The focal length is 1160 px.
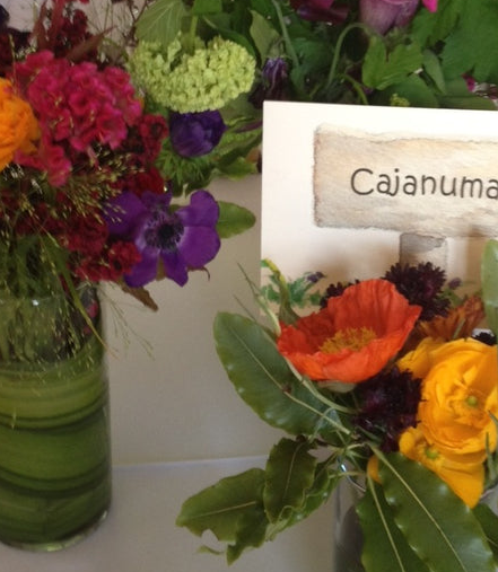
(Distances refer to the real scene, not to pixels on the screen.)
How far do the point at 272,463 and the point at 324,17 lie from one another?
25cm

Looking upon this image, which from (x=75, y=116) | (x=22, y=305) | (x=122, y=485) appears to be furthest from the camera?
(x=122, y=485)

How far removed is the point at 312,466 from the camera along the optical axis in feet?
1.86

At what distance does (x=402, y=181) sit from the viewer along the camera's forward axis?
64 centimetres

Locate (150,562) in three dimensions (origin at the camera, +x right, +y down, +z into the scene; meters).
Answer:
(-0.06, 0.17, 0.74)

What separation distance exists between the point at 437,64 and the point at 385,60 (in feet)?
0.14

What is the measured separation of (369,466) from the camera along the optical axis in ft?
1.80

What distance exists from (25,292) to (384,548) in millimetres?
227

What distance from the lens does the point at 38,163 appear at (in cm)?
54

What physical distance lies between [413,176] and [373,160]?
0.02 meters

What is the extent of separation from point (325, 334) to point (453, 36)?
175 mm

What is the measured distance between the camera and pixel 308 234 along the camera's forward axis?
671mm

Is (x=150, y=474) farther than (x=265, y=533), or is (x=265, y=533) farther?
(x=150, y=474)

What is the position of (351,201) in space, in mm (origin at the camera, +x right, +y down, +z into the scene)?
(58, -48, 655)

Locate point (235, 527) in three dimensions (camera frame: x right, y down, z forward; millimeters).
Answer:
(-6, 116, 569)

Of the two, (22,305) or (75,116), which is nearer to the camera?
(75,116)

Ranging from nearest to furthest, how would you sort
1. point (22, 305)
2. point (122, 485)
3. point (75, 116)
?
point (75, 116) → point (22, 305) → point (122, 485)

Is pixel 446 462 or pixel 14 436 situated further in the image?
pixel 14 436

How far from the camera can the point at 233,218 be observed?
679 millimetres

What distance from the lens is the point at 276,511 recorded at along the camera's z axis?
550 millimetres

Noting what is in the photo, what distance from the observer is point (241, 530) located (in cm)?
57

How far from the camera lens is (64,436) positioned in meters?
0.69

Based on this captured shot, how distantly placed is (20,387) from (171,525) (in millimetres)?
162
